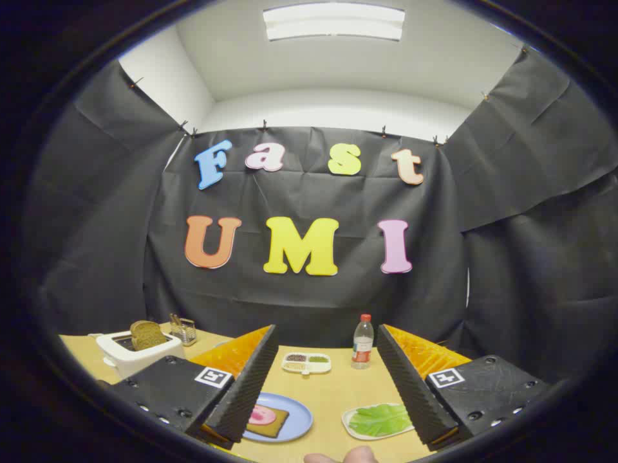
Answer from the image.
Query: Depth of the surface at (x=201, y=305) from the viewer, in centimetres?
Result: 88.3 centimetres
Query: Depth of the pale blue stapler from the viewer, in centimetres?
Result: I don't see any pale blue stapler in this image.
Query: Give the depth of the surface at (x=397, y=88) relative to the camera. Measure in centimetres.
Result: 150.6 centimetres
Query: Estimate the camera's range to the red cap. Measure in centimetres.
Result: 56.9 centimetres
